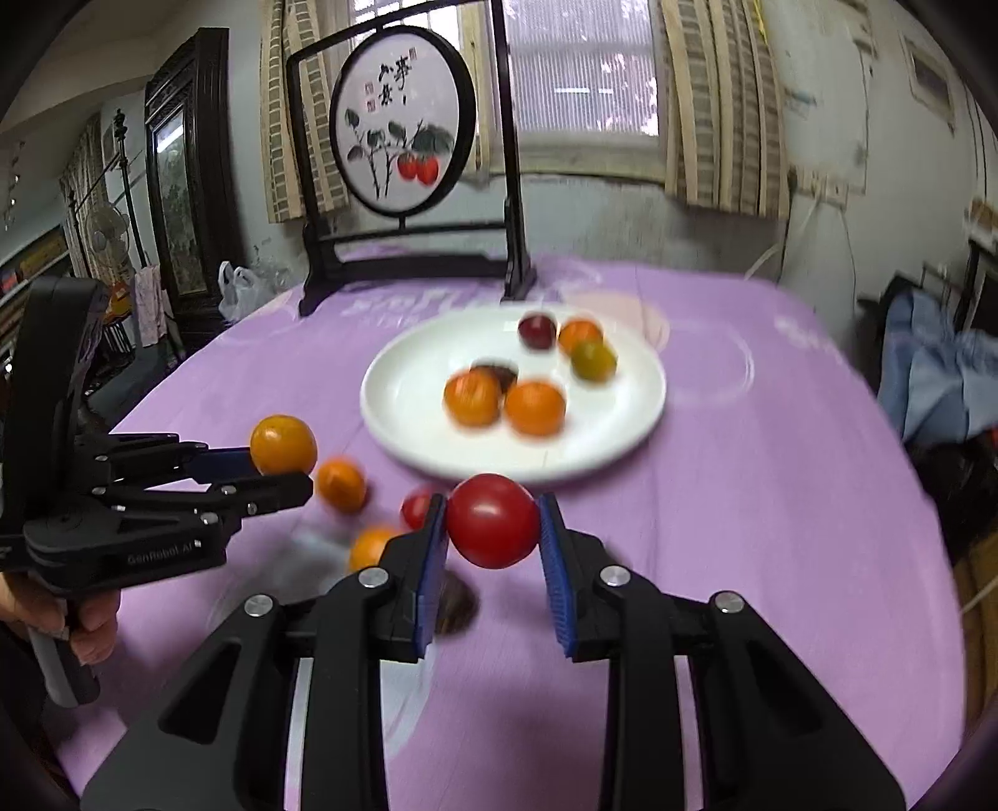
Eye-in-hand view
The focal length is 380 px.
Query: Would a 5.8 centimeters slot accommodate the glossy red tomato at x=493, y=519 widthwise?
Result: yes
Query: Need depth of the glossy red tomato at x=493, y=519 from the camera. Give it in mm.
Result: Somewhere near 105 millimeters.
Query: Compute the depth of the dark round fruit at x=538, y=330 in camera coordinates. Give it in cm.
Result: I'd estimate 37.2 centimeters.
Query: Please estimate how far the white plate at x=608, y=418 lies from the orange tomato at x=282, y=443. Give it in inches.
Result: The distance is about 9.3 inches.
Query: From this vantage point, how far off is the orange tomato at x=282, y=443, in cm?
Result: Close to 16.6 centimeters.
